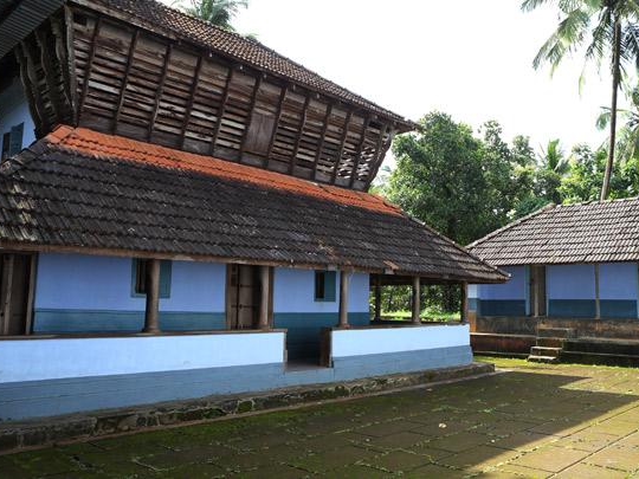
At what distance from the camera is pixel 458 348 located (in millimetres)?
12018

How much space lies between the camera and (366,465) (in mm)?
5432

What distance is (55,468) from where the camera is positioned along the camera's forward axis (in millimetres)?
5235

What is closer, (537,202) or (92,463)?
(92,463)

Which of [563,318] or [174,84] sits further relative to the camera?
[563,318]

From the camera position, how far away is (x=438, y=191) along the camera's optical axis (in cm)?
2373

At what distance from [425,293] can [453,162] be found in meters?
7.54

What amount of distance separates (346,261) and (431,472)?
4264 mm

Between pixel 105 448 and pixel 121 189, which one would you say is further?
pixel 121 189

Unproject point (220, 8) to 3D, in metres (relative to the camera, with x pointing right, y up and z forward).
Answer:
(-4.41, 10.35, 26.19)

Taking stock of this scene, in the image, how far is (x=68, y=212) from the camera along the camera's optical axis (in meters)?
6.73

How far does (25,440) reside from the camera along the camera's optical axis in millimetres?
5839

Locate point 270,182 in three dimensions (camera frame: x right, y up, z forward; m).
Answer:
(-0.90, 1.05, 10.75)

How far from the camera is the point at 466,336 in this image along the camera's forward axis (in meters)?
12.3

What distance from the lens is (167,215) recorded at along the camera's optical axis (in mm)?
7715

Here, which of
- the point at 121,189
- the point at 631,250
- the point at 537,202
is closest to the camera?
the point at 121,189

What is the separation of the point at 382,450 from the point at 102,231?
12.9 feet

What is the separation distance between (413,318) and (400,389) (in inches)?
73.5

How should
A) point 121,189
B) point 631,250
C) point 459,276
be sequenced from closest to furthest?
point 121,189 → point 459,276 → point 631,250

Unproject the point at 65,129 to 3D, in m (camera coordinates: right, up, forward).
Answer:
(-3.72, 1.62, 8.73)

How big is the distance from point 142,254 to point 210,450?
236 centimetres

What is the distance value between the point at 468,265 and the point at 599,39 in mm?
12522

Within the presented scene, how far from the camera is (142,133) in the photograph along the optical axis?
9811 mm
